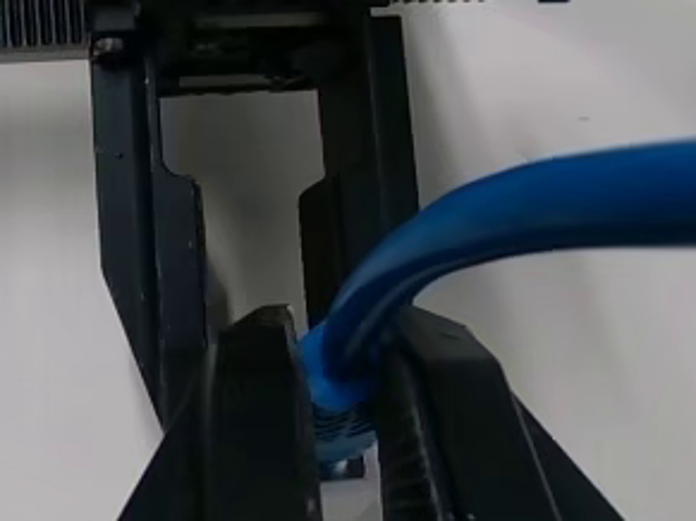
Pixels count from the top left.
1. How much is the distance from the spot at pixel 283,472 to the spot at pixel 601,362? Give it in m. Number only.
0.125
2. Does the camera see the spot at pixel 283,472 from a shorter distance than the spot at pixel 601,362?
yes
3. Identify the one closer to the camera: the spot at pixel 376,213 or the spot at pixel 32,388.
spot at pixel 376,213
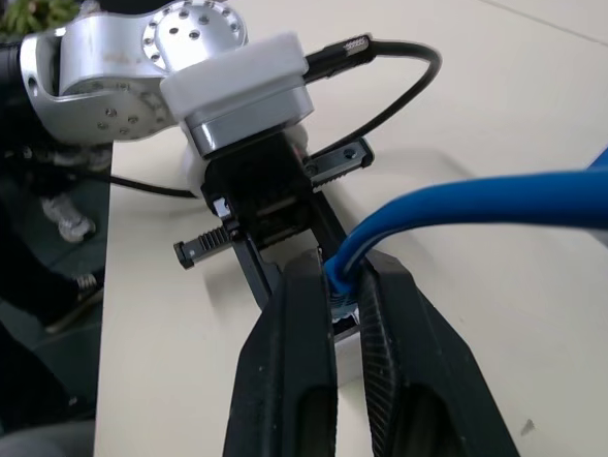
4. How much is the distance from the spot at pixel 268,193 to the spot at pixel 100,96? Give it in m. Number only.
0.107
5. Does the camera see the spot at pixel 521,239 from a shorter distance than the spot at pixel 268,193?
no
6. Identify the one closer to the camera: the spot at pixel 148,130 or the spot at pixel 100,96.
spot at pixel 100,96
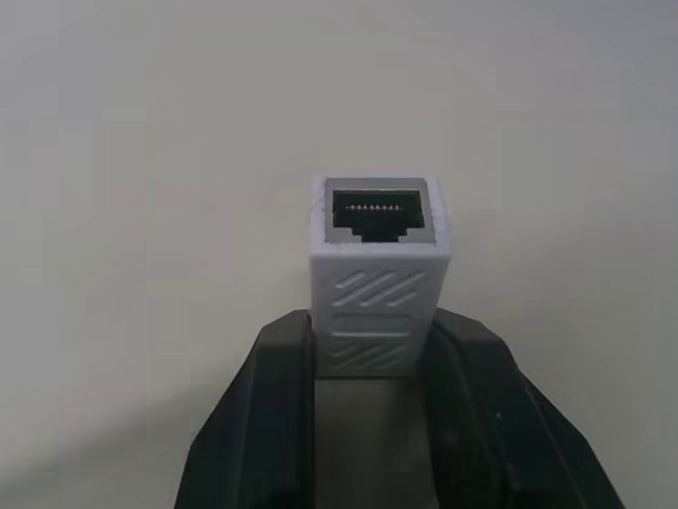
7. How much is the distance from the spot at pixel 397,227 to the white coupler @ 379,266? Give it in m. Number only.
0.006
